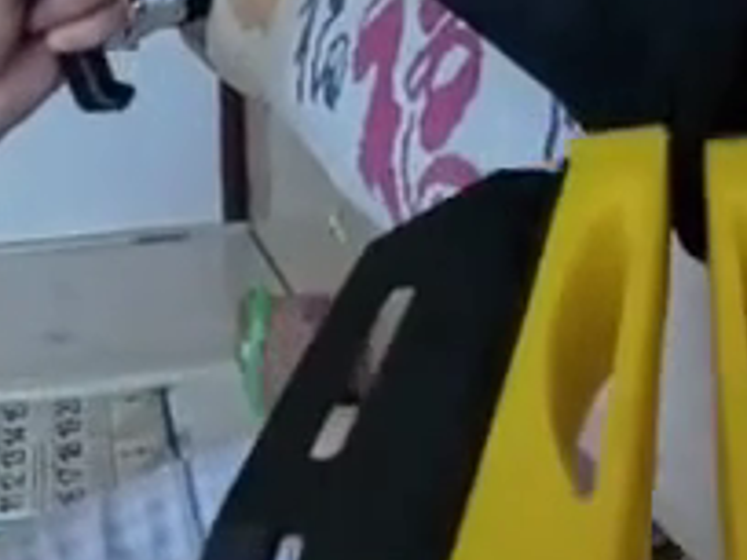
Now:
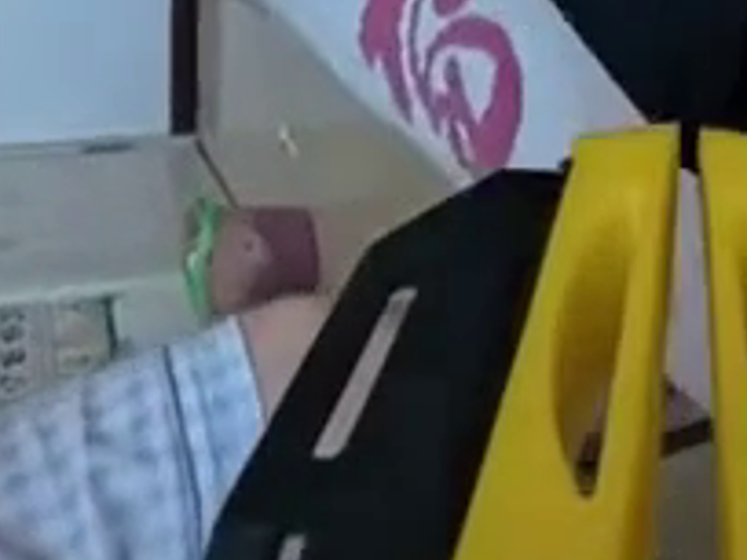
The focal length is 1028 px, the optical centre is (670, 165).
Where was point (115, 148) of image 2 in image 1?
[169, 239]
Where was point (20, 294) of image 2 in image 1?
[76, 387]
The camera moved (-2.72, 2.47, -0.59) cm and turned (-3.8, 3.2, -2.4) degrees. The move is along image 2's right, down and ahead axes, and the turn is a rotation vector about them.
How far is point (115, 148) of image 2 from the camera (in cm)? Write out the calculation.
In image 1: (169, 239)
Lens distortion: too large to triangulate
Depth by eye: about 292.7 cm
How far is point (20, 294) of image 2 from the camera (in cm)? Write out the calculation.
In image 1: (76, 387)
Lens distortion: too large to triangulate
Depth by eye: about 212.9 cm
